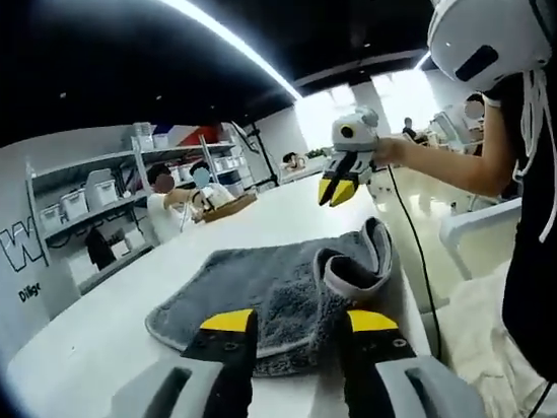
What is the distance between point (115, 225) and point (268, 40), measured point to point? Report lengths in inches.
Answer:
144.7 in
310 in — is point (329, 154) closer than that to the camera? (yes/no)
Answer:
yes
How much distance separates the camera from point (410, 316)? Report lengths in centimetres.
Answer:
14.8 cm
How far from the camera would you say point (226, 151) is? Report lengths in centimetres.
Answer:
494.9 cm
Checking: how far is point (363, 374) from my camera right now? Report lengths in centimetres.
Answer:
5.4 cm
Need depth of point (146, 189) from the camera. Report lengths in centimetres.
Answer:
223.8 cm
